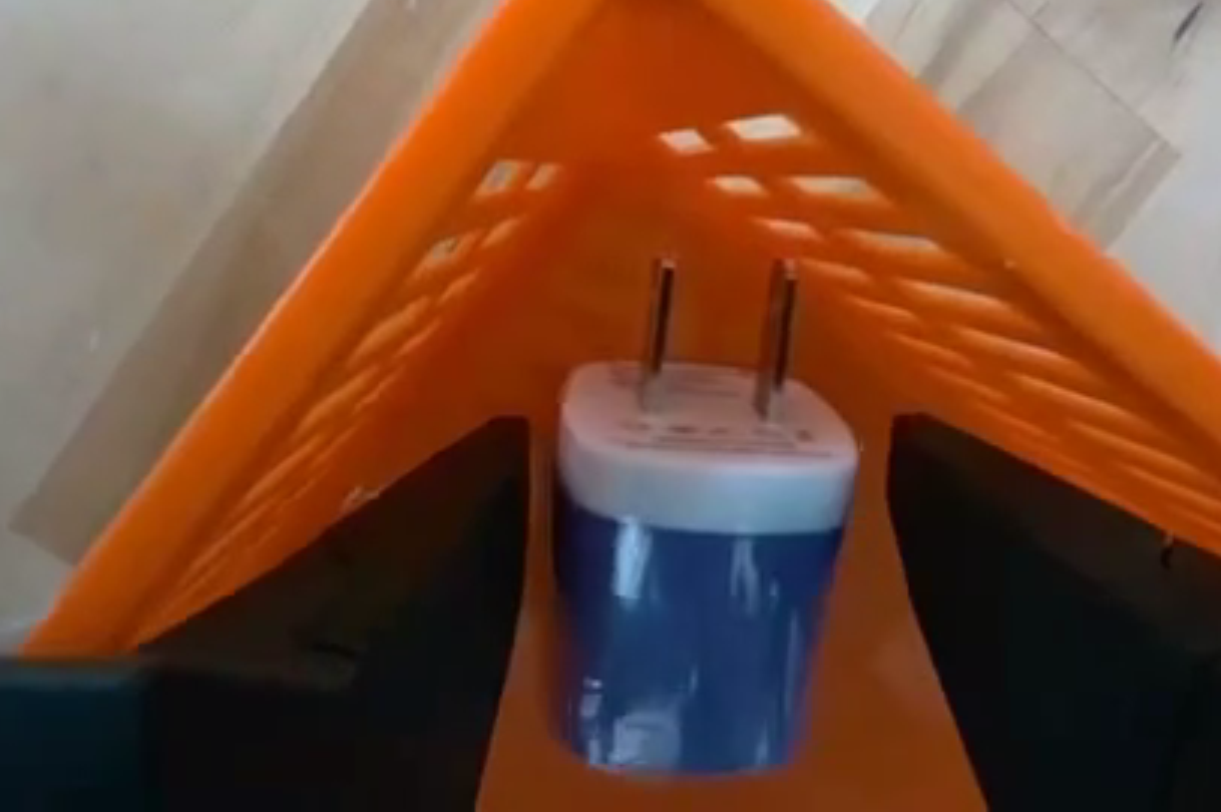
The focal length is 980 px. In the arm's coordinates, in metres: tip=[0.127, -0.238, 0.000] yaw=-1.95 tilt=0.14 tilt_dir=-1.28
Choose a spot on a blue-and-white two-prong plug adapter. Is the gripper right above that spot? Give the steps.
Blue-and-white two-prong plug adapter: pixel (705, 548)
Spot straight below the gripper: (718, 450)
Offset right in the image ≈ -0.007 m
Offset up in the image ≈ 0.006 m (measured parallel to the ground, though from here the point appears below the landing spot)
Image right, in the arm's axes = (cos(yaw), sin(yaw)) = (cos(-1.95), sin(-1.95)) = (-0.370, -0.929)
Image up, in the arm's axes = (-sin(yaw), cos(yaw)) = (0.929, -0.370)
Move = offset right × image right + offset up × image up = -0.007 × (-0.370, -0.929) + 0.006 × (0.929, -0.370) = (0.008, 0.004) m
New position = tip + move = (0.127, -0.238) + (0.008, 0.004) = (0.135, -0.234) m
Distance to move = √(0.008² + 0.004²) = 0.009 m
Lined up (within 0.02 m)? 0.009 < 0.02, so yes
